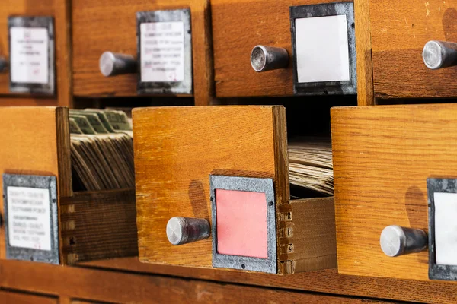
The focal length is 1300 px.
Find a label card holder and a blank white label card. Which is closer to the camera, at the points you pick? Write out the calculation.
Label card holder: pixel (164, 52), depth ≈ 118.6 cm
Blank white label card: pixel (322, 49), depth ≈ 107.4 cm
Compare the depths: 107.4 < 118.6
Closer to the camera: blank white label card
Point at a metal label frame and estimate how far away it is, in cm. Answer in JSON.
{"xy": [270, 223], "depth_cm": 97.0}
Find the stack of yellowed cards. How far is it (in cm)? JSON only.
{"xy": [101, 150], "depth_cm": 114.1}
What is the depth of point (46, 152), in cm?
108.4
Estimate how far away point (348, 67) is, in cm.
105.9
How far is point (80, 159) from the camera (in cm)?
112.2
